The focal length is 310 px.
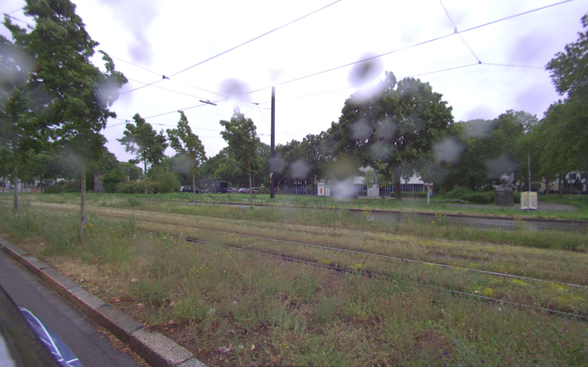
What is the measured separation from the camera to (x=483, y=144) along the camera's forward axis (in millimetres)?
46315

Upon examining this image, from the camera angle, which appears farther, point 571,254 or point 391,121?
point 391,121

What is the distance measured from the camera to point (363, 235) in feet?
30.0

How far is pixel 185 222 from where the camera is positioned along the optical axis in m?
12.3

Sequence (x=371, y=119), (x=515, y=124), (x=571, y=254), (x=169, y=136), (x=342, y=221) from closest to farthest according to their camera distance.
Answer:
1. (x=571, y=254)
2. (x=342, y=221)
3. (x=169, y=136)
4. (x=371, y=119)
5. (x=515, y=124)

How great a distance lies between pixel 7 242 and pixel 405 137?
30.0 m

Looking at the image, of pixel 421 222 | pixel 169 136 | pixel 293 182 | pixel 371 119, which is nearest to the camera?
pixel 421 222

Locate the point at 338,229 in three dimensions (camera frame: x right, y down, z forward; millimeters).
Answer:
(1666, 1561, 10393)

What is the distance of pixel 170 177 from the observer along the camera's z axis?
44.6 meters

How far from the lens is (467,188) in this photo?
158 feet

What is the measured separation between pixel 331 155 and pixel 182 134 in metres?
22.6

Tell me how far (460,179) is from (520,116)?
89.8 ft

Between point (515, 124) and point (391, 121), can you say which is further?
point (515, 124)

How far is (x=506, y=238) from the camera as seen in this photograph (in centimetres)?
820

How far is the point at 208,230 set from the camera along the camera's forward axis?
1082cm

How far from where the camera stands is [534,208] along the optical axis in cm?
1535

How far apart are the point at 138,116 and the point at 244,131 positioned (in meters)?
11.8

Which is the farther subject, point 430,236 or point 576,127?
point 576,127

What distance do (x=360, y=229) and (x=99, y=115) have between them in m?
8.50

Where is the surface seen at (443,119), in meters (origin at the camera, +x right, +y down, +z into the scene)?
(14.31, -5.66, 28.29)

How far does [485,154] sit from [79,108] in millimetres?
51693

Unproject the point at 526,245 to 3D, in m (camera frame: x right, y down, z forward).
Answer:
(6.06, 1.56, 7.81)

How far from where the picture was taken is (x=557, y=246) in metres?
7.26
